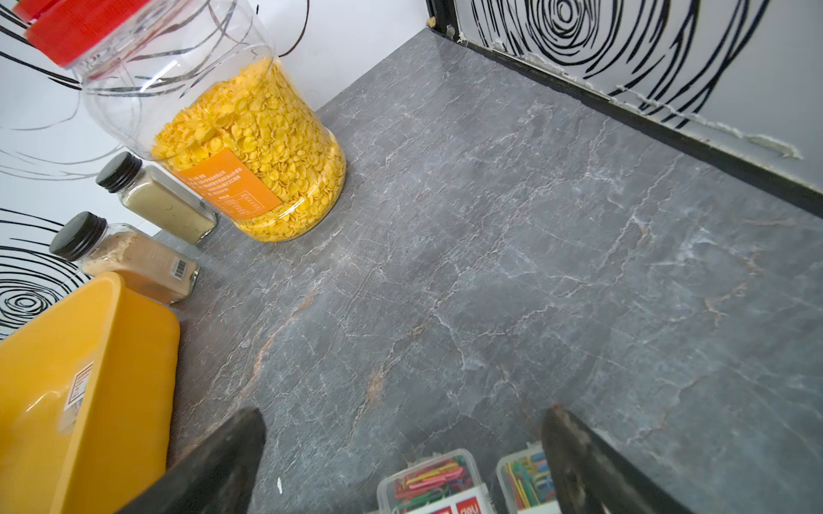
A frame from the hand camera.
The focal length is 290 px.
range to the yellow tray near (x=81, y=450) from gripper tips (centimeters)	21.3
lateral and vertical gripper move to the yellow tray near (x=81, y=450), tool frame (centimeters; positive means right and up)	-19.1, -8.5
